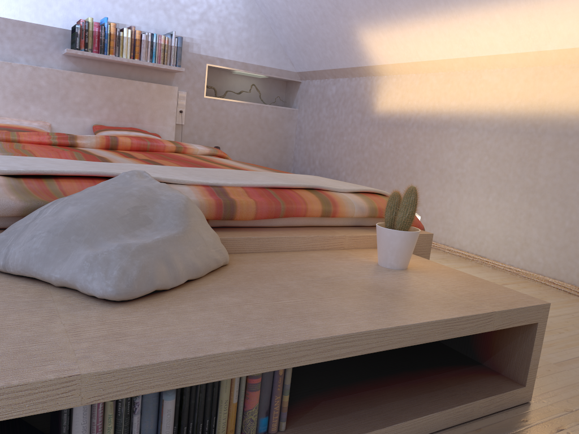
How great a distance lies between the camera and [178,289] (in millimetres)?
1200

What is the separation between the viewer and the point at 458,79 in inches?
134

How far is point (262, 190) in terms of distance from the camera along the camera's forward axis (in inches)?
71.7

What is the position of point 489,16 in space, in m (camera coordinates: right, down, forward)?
(1.17, -1.17, 2.93)

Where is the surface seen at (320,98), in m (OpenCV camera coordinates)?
(0.30, -1.14, 4.78)

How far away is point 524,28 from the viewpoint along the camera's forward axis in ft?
9.25

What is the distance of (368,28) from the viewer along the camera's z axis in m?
3.77

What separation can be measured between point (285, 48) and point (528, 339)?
13.2 feet

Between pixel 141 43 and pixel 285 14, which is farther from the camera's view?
pixel 285 14

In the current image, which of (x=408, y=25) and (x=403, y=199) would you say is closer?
(x=403, y=199)

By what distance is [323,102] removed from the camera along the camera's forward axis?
474 cm

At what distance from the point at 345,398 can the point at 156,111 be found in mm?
3542

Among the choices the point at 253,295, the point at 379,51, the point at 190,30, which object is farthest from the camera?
the point at 190,30

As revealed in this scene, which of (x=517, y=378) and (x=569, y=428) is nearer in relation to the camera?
(x=569, y=428)

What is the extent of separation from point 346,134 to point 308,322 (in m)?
3.53

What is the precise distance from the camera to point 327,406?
48.1 inches

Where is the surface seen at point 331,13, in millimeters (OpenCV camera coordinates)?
(334, -1609, 3970)

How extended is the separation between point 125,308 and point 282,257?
0.65 meters

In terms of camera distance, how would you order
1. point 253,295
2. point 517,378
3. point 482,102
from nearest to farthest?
1. point 253,295
2. point 517,378
3. point 482,102

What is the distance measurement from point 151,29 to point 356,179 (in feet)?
7.05

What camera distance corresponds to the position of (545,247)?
2.89m

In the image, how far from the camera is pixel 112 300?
42.4 inches

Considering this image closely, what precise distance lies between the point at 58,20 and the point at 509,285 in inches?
146
